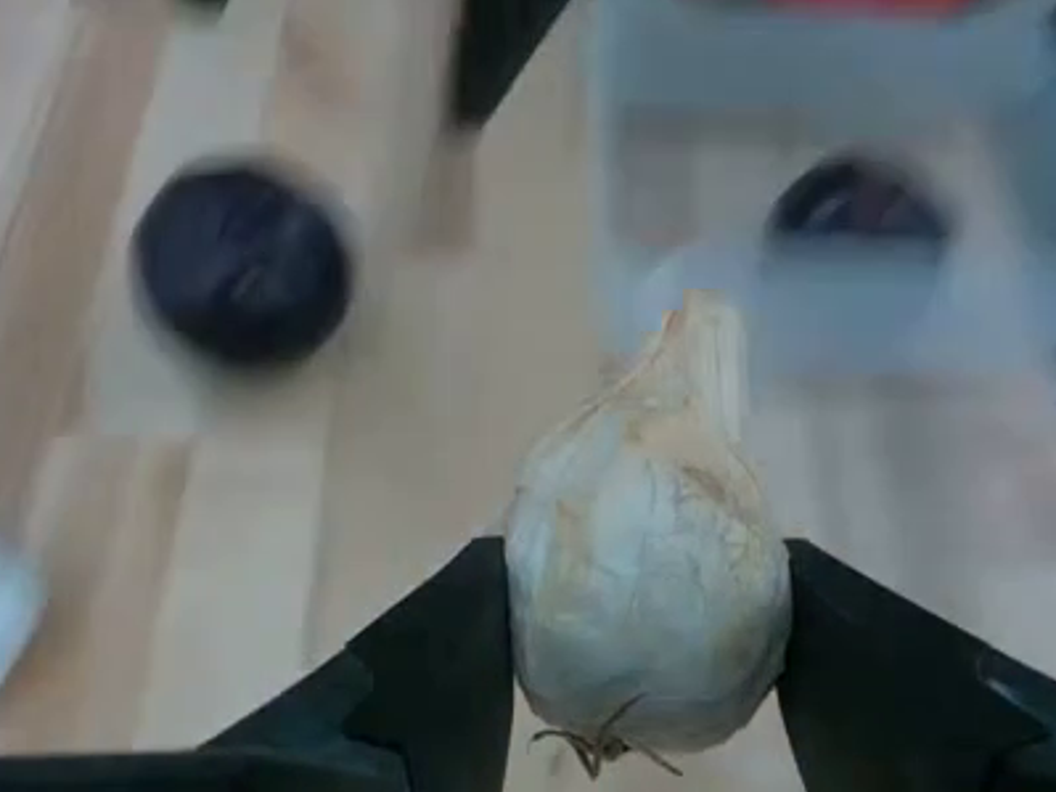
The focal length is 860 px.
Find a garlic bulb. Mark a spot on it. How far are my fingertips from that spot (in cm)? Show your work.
Where the fingertips would meet: pixel (643, 585), depth ≈ 11.0 cm
Garlic bulb: pixel (647, 549), depth ≈ 9.5 cm
Ahead = object depth - fingertip depth = 9.5 - 11.0 = -1.5 cm
Right of the fingertips ≈ -0.1 cm
Down from the fingertips ≈ -0.7 cm
Total distance = √(ahead² + right² + down²) = √((-1.5)² + (-0.1)² + (-0.7)²) = 1.7 cm
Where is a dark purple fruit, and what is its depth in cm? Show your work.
Location: (242, 255)
Edges: (136, 264), (348, 264)
Size in pixels = 348 - 136 = 212 px
Real size ≈ 6.2 cm
Distance from the camera = focal length · real size / size in pixels = 860 · 6.2 / 212 = 25.2 cm
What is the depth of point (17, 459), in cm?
26.9
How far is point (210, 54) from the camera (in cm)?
35.2
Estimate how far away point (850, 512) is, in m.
0.295
